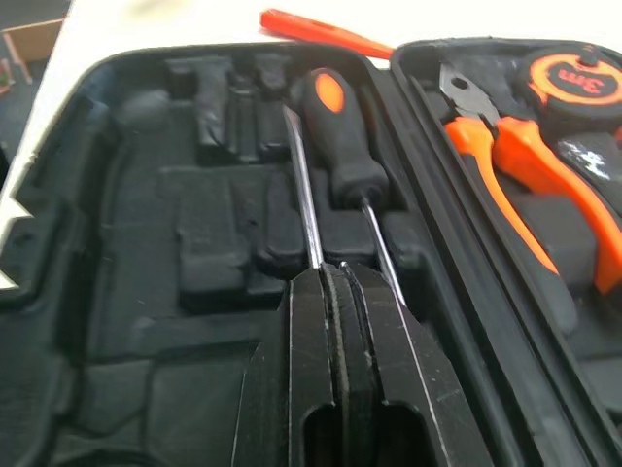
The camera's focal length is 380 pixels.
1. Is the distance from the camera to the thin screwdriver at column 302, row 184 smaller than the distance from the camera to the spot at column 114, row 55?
Yes.
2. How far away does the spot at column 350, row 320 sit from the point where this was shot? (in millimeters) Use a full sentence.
The camera is separated from the spot at column 350, row 320 by 70 millimeters.
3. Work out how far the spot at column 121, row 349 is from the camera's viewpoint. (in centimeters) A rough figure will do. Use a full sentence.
The camera sees the spot at column 121, row 349 at a depth of 12 centimeters.
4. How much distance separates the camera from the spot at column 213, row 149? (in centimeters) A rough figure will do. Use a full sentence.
The spot at column 213, row 149 lies at roughly 17 centimeters from the camera.
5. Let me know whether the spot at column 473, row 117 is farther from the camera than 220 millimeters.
No.
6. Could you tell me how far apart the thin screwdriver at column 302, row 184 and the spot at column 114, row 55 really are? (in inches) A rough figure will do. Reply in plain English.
Straight-line distance, the thin screwdriver at column 302, row 184 to the spot at column 114, row 55: 5 inches.
